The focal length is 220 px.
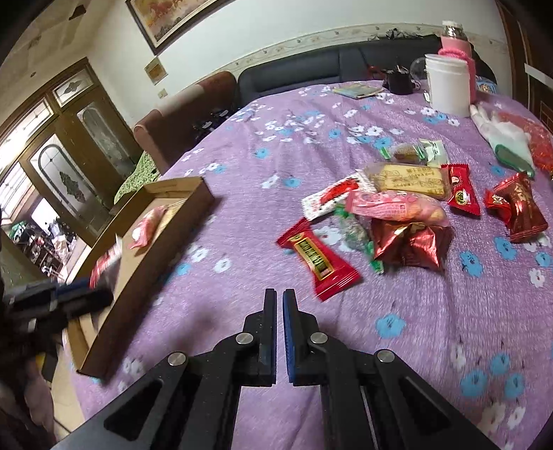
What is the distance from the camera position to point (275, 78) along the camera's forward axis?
50.77 inches

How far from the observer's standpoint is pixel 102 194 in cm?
232.1

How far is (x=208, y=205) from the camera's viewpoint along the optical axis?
28.7 cm

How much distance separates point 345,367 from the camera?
0.06m

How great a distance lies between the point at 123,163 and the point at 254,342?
3.51 meters

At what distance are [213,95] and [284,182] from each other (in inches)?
62.81

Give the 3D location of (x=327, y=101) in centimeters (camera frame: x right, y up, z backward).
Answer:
(11.4, 27.8, -42.3)

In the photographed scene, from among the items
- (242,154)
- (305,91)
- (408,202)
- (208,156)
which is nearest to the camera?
(408,202)

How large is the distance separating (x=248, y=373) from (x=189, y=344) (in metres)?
0.13

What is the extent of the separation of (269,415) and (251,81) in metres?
1.77

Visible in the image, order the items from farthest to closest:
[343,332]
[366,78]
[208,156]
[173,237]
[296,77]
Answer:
[296,77] → [366,78] → [208,156] → [173,237] → [343,332]

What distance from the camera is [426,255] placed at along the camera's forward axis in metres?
0.12

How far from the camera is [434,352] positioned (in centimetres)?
9.0

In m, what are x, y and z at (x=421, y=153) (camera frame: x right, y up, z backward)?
(0.160, 0.082, -0.193)

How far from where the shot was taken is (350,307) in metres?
0.14

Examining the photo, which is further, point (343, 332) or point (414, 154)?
point (414, 154)

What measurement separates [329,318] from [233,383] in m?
0.10

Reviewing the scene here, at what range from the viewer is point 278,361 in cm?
12.8

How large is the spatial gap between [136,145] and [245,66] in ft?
7.38

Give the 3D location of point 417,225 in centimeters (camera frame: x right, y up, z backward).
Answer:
(9.7, 0.1, -12.6)

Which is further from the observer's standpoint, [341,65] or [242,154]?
[341,65]

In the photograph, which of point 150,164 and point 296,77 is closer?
point 296,77

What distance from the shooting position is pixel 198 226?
0.27 meters
